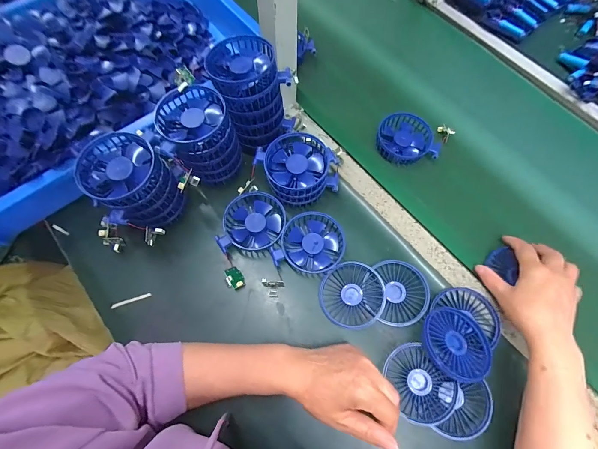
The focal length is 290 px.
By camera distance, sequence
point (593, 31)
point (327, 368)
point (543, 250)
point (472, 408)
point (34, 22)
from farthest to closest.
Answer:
point (593, 31)
point (34, 22)
point (543, 250)
point (472, 408)
point (327, 368)

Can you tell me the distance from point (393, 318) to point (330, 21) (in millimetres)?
599

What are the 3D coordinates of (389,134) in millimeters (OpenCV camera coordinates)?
(152, -151, 495)

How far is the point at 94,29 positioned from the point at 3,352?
80.0cm

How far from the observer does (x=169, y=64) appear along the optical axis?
48.9cm

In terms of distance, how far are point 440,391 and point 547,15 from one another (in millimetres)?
784

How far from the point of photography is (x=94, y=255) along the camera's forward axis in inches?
16.49

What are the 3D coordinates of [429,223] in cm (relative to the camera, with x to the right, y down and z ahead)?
(23.2, -0.2, 52.2)

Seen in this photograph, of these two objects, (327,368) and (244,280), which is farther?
(244,280)

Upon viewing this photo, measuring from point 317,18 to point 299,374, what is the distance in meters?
0.667

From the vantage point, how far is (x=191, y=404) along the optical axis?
1.064ft

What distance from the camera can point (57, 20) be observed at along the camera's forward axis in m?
0.484

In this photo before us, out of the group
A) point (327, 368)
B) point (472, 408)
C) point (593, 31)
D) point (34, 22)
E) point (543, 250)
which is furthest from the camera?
point (593, 31)

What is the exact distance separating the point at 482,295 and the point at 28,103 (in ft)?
2.162

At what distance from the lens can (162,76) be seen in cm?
47.0

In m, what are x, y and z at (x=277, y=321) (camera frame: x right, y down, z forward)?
(-0.029, 0.134, 0.404)

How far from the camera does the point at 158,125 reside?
14.58 inches

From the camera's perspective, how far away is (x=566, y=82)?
21.63 inches

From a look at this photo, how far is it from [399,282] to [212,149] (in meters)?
0.312

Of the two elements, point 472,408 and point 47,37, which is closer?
point 472,408

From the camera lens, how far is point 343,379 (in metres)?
0.292

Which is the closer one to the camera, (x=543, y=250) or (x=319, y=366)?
(x=319, y=366)

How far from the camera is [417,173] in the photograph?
1.666 ft
